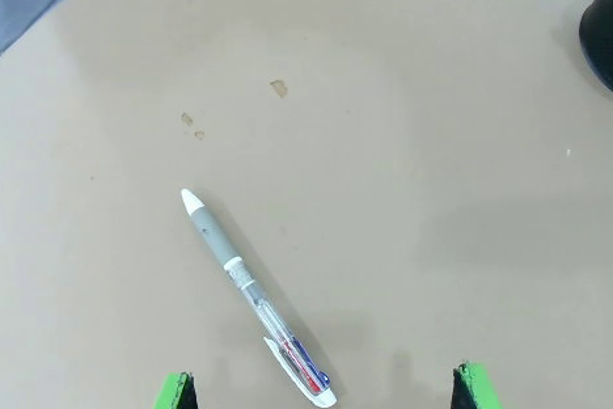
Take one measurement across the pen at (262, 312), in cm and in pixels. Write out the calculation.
True size ≈ 13.6 cm
Edge pixels: (182, 199), (328, 405)
Size in pixels = √((328 - 182)² + (405 - 199)²) = 252 px
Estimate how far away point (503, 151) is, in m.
0.241
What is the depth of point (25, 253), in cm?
27.6
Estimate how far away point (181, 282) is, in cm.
25.8
